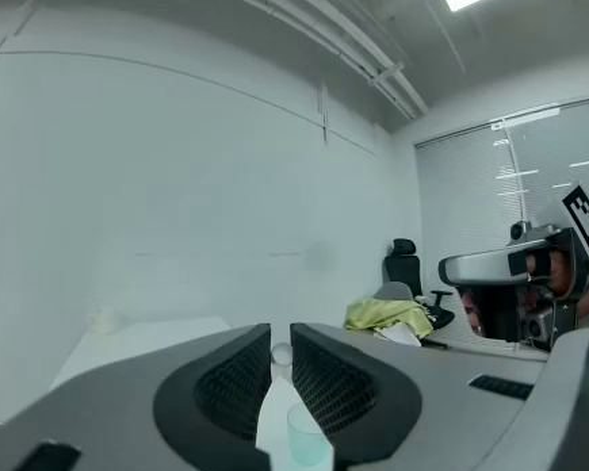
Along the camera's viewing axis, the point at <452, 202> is 1897mm out.
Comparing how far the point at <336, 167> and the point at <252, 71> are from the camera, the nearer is the point at <252, 71>.
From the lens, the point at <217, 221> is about 1026mm away.
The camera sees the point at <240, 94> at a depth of 1107mm.
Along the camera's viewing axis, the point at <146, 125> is 776mm out.
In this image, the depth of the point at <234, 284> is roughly 1074mm.
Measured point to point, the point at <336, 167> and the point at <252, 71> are 978mm apart.
